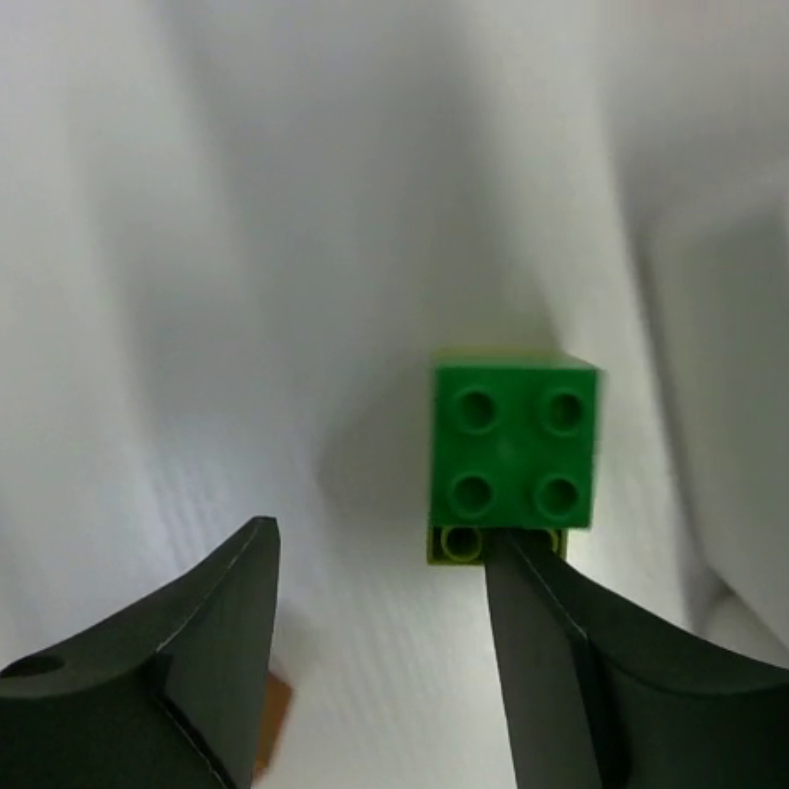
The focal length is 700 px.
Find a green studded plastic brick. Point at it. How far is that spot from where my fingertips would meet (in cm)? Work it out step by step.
Where the fingertips would meet: pixel (380, 536), depth ≈ 14.9 cm
Green studded plastic brick: pixel (516, 422), depth ≈ 12.9 cm
Ahead = object depth − fingertip depth = 12.9 − 14.9 = -2.0 cm
Right of the fingertips ≈ 2.5 cm
Down from the fingertips ≈ -2.4 cm
Straight-line distance = √(ahead² + right² + down²) = √((-2.0)² + 2.5² + (-2.4)²) = 4.0 cm
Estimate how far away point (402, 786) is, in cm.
19.0
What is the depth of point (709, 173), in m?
0.16
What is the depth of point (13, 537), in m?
0.18
